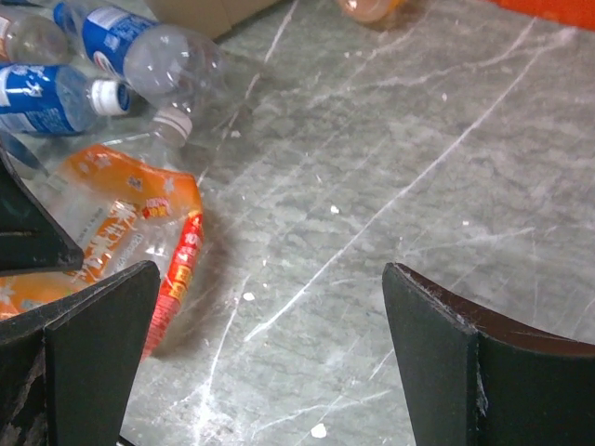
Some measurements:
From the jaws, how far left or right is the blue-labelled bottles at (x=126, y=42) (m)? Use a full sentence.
Measured sideways from the fingers, the position of the blue-labelled bottles at (x=126, y=42) is 0.122 m to the left.
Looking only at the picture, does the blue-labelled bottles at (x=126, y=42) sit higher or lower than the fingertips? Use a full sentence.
In the picture, the blue-labelled bottles at (x=126, y=42) appears higher than the fingertips.
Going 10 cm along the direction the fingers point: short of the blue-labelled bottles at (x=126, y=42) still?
Yes
